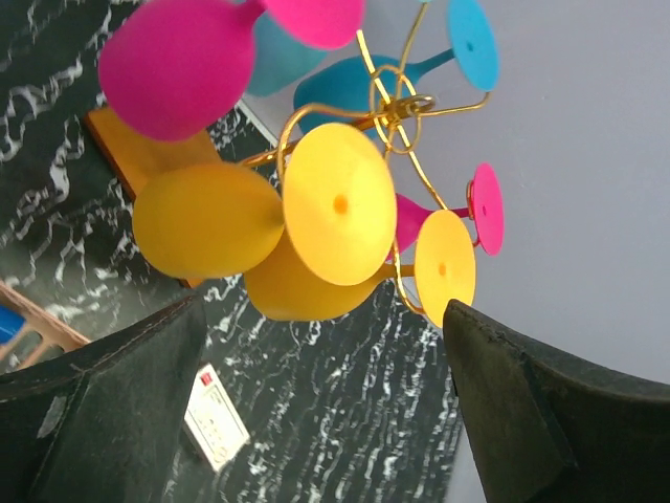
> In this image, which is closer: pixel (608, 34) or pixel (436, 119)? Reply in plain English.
Pixel (608, 34).
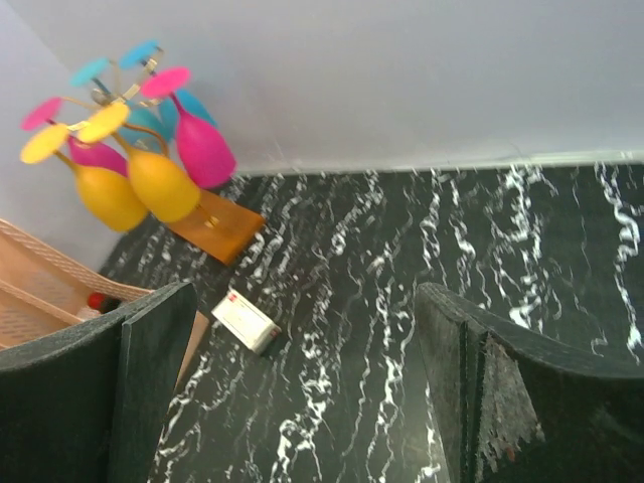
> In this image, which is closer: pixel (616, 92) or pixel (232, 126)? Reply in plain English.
Pixel (616, 92).
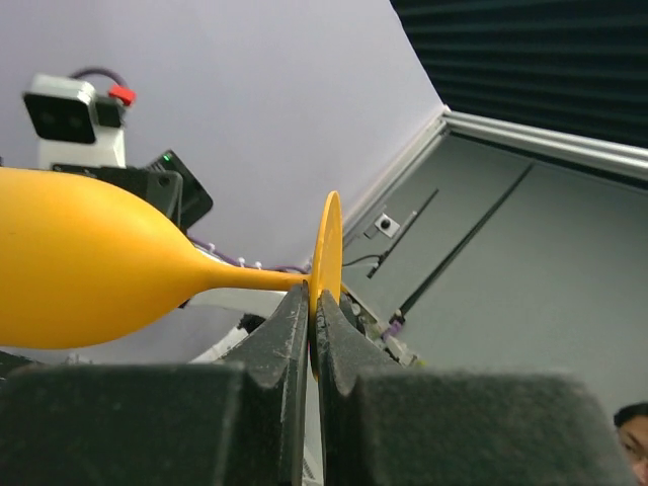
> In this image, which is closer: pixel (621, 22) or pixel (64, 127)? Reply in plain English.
Pixel (64, 127).
